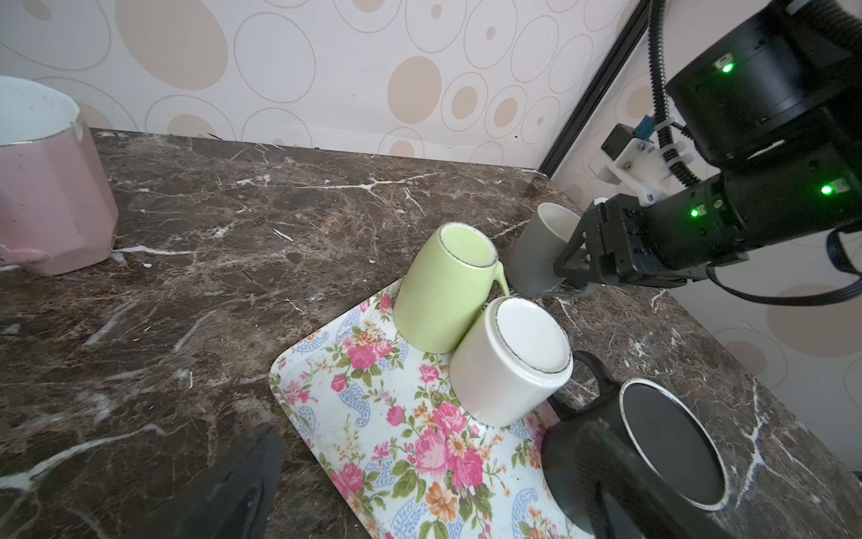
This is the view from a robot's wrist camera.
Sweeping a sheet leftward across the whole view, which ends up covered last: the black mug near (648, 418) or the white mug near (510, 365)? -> the white mug
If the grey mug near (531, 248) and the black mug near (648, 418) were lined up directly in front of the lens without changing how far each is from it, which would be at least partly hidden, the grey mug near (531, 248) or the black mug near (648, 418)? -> the grey mug
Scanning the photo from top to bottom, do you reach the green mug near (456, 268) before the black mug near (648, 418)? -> yes
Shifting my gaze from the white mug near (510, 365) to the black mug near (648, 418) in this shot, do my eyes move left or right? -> right
